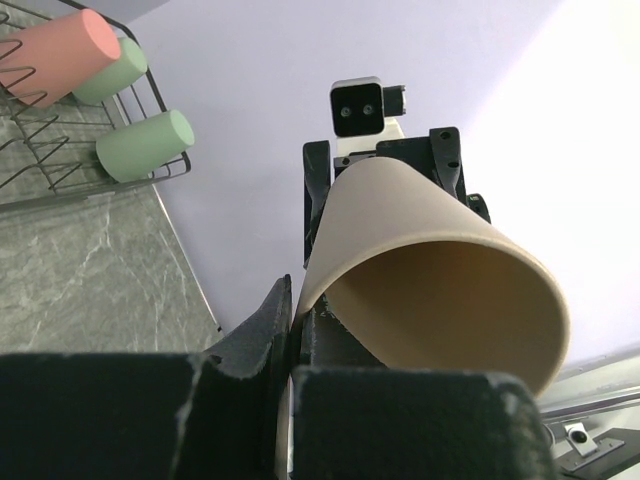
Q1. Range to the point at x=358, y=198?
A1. 0.159 m

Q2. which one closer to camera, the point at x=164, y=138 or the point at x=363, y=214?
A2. the point at x=363, y=214

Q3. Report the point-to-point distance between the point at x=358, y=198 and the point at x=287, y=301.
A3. 0.058 m

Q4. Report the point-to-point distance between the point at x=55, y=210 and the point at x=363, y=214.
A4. 0.527 m

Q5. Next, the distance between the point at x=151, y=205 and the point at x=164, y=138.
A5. 0.190 m

